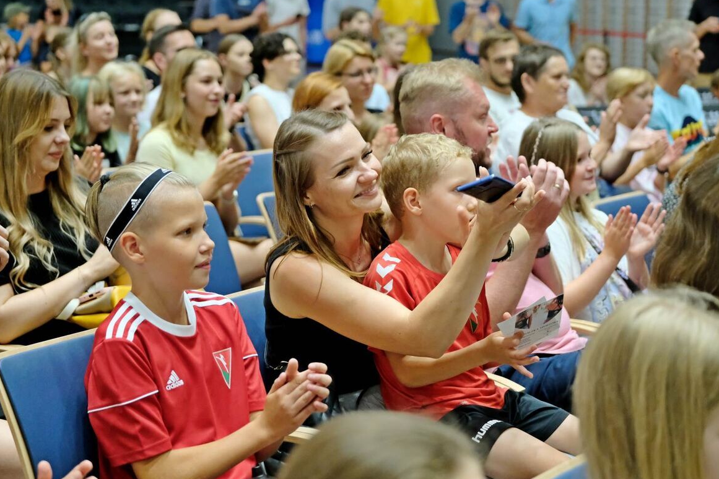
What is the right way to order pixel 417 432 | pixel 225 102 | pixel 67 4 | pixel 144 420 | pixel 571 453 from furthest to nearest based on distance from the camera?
pixel 67 4 > pixel 225 102 > pixel 571 453 > pixel 144 420 > pixel 417 432

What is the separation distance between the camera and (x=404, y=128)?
3.13 metres

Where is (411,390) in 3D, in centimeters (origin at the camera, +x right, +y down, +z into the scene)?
(13, 36, 223)

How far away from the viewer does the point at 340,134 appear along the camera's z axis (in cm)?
223

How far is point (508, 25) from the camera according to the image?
10205 millimetres

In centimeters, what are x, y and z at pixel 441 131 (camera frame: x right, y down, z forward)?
(26, -35, 298)

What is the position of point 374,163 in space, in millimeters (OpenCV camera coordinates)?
(37, -191, 2303)

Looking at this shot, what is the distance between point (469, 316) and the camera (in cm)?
223

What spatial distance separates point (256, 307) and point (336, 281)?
0.46 m

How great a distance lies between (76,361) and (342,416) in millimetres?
1172

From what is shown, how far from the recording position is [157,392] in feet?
6.21

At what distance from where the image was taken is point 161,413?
6.30 feet

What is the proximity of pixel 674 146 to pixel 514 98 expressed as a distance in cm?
144

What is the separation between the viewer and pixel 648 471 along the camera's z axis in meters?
1.29

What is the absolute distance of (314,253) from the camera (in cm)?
216

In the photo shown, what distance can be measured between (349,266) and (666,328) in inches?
43.3

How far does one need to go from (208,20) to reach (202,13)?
137mm

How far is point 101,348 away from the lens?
190cm

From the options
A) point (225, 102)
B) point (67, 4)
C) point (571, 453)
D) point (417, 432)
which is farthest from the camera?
point (67, 4)

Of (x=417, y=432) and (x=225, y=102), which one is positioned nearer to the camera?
(x=417, y=432)

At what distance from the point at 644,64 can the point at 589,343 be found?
31.4 ft

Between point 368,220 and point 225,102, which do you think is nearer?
point 368,220

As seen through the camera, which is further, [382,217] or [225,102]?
[225,102]
